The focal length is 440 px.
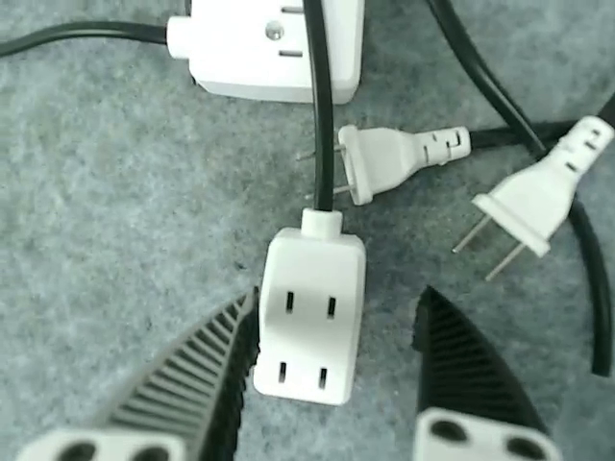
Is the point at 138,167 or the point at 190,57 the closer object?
the point at 190,57

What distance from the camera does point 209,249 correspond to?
0.140 meters

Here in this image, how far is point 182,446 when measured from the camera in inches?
2.73

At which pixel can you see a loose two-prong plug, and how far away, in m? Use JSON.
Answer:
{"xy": [389, 161], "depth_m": 0.122}

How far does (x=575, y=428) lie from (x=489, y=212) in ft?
0.230

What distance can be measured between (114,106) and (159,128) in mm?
17

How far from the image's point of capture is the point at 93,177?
145 millimetres

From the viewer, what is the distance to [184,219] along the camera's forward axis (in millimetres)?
141

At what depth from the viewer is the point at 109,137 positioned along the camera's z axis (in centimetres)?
14.3

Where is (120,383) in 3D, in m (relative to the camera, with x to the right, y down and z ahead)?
(-0.060, 0.053, 0.147)

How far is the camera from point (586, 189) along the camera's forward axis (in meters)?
0.125

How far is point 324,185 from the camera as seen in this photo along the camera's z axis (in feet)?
0.375

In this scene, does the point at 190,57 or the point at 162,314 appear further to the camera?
the point at 162,314

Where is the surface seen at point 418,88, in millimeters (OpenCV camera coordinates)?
(35, -40, 128)

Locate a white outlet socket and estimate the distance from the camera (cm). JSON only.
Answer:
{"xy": [309, 318], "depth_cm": 11.1}

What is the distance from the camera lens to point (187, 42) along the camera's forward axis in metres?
0.119

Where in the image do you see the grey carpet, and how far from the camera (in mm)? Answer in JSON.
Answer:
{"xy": [116, 212], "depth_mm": 144}

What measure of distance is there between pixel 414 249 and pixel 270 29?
0.074m
